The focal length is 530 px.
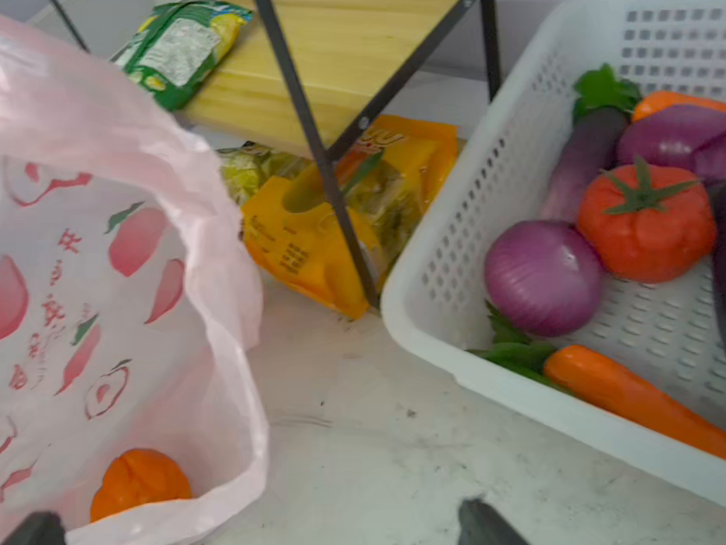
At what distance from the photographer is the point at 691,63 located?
0.46m

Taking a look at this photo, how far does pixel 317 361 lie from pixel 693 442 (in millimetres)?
242

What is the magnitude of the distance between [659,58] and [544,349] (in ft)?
0.86

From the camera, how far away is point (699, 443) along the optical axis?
0.33m

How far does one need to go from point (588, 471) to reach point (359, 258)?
186mm

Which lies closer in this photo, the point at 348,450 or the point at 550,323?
the point at 550,323

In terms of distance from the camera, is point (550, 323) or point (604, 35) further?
point (604, 35)

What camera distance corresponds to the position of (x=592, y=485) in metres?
0.36

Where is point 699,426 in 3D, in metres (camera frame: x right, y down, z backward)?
(0.172, 0.075, -0.331)

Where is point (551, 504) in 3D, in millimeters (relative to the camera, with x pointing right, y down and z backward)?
(107, 128, -356)

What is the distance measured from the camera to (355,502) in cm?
37.7

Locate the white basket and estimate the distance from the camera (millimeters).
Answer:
[429,298], 364 millimeters

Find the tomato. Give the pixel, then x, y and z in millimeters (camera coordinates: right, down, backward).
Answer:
(642, 220), at (170, -33, -375)

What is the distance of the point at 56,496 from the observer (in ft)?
1.02

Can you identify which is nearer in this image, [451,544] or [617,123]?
[451,544]

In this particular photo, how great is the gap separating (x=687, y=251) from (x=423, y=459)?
20.6 cm

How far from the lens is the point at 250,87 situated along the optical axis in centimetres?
39.7

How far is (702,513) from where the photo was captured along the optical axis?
0.34 m

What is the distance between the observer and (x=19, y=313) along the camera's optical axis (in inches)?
10.21

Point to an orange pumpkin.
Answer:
[136,485]
